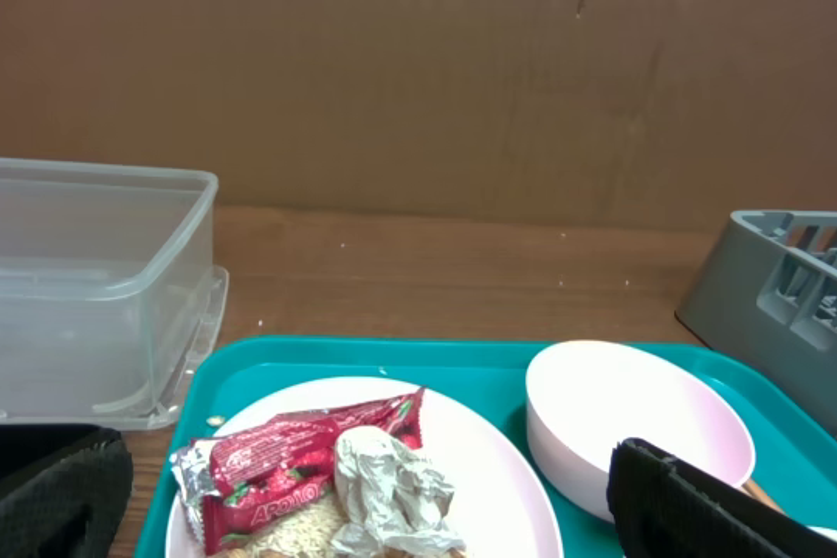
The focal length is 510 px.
[request] The red snack wrapper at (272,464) within 0.4 metres of the fingers' ends?
[reply] Yes.
[request] How much should the claw move across and up or down to aim at the white plate at (502,518)? Give it in meters. Reply in plain English.
[reply] It needs 0.069 metres right and 0.156 metres down.
[request] After going 0.064 metres forward, am I still short of the white plate at (502,518)?
[reply] Yes.
